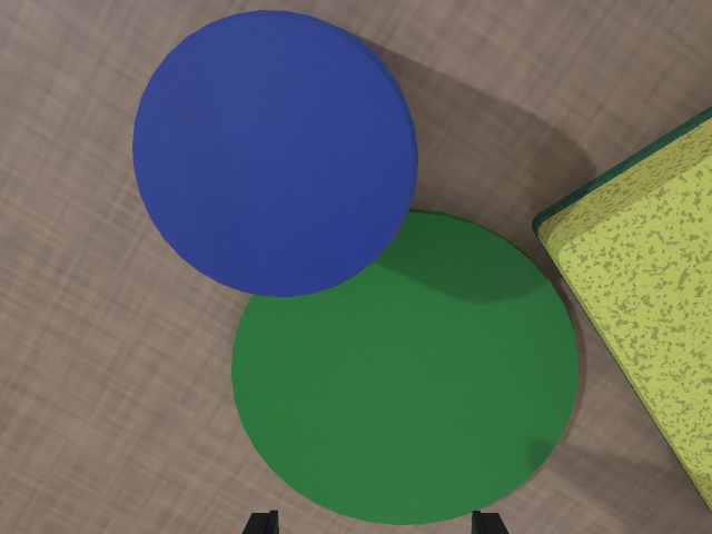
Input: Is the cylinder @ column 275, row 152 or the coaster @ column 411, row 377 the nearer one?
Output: cylinder
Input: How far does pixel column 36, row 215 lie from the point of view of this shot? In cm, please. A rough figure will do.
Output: 17
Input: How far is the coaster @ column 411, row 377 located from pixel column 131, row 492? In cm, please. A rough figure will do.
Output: 9
